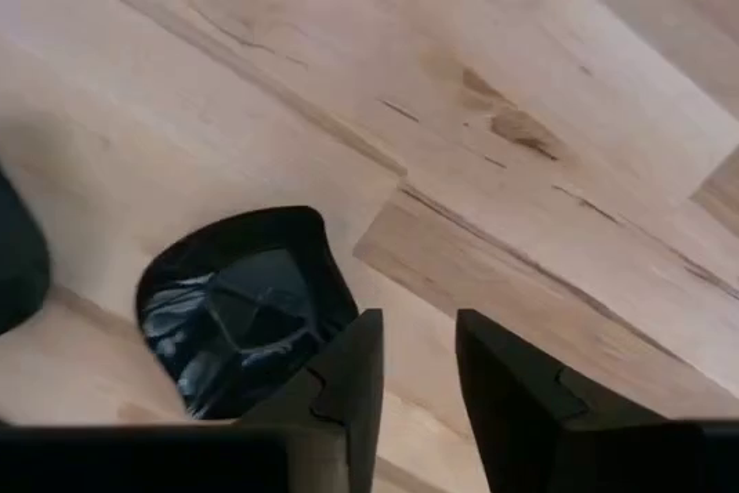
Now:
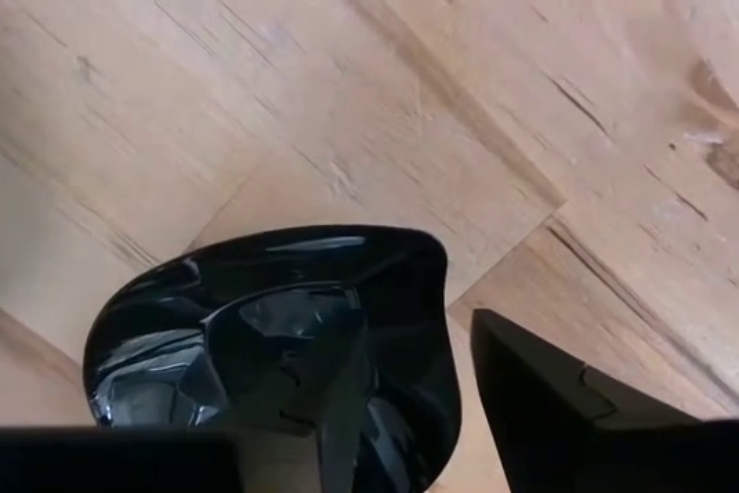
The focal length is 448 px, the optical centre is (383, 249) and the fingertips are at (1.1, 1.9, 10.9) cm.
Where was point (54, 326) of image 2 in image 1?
[116, 299]
